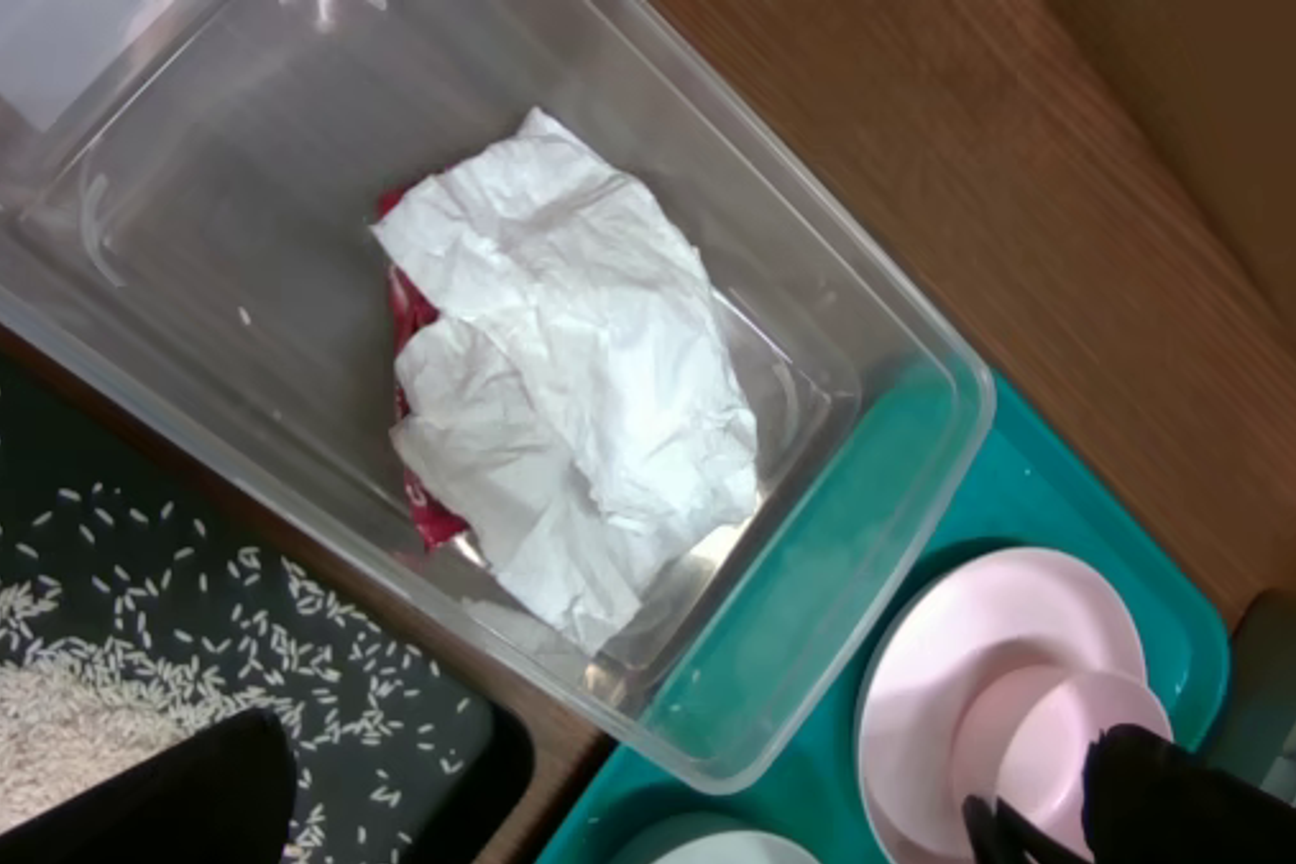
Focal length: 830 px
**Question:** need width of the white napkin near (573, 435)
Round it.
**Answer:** 18cm

